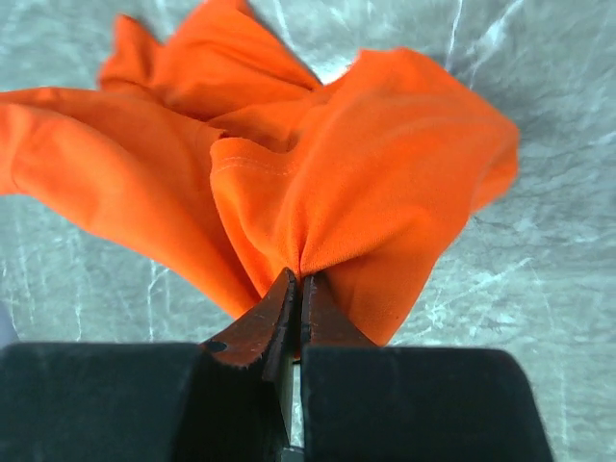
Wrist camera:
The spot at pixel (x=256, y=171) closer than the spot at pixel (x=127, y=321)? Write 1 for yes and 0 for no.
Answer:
1
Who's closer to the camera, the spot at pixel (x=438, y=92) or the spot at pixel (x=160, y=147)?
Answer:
the spot at pixel (x=438, y=92)
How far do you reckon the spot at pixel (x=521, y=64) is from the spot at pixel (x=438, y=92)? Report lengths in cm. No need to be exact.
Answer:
10cm
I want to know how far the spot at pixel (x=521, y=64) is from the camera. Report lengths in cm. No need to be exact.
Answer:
26cm
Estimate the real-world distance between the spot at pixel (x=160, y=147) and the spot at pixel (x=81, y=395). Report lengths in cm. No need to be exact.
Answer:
25cm
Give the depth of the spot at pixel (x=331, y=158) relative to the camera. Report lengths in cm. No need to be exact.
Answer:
15cm
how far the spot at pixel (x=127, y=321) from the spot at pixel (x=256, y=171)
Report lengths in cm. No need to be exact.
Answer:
43cm
